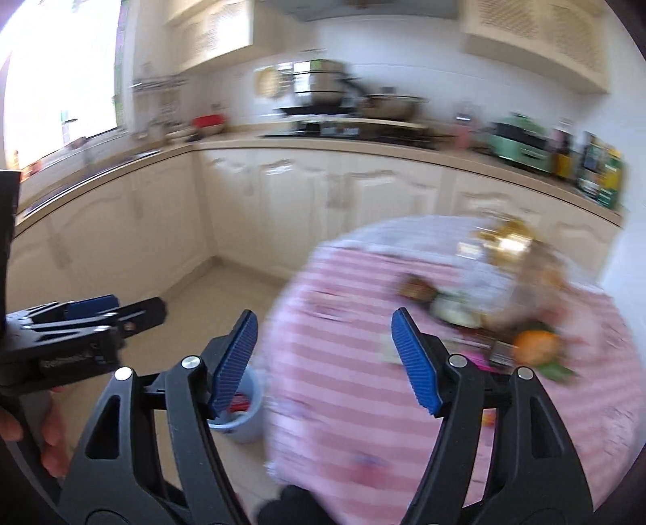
* **deeper object, the spot at (278,243) vs the round tabletop seen at (343,364):** spot at (278,243)
* **Euclidean distance the spot at (148,391) to the spot at (338,215) (cm):** 94.0
* **depth of the beige counter seen at (404,156) (cm):** 74.8
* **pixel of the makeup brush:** No makeup brush in this image
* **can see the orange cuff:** No
